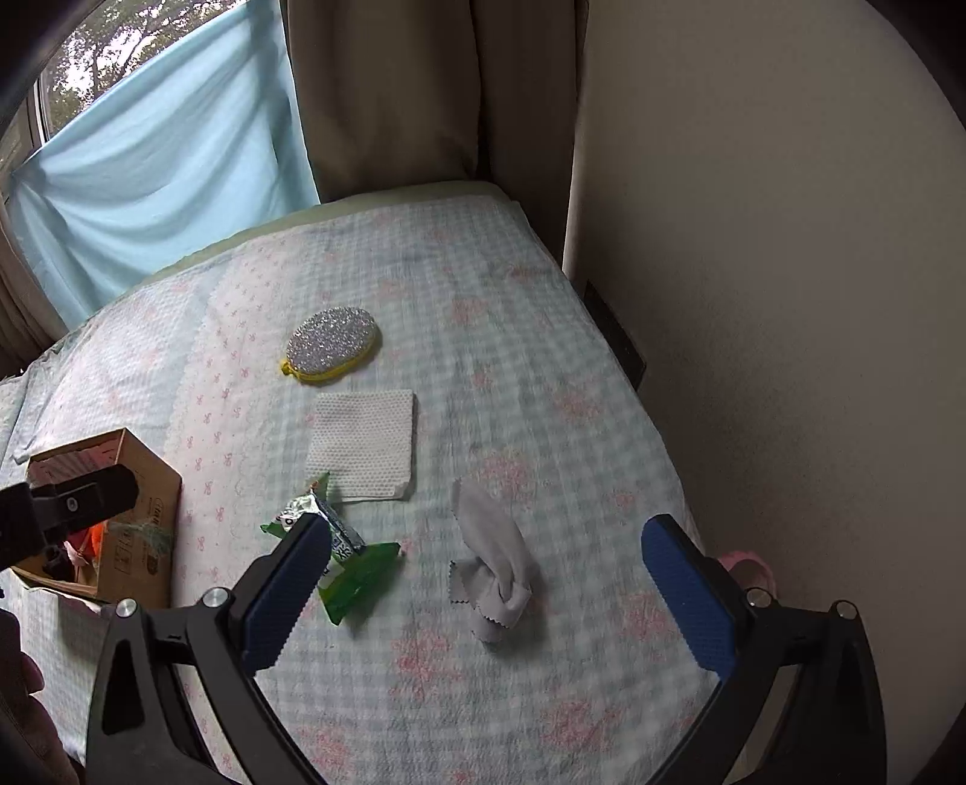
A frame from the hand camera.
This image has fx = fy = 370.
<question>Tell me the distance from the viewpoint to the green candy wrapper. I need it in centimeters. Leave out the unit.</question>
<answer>22.8</answer>
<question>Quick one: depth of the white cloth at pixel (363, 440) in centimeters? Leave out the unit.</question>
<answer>31.8</answer>
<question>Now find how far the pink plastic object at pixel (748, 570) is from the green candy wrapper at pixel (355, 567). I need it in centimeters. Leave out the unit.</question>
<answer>40.0</answer>
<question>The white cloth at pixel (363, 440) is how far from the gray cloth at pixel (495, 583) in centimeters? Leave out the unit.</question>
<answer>17.2</answer>
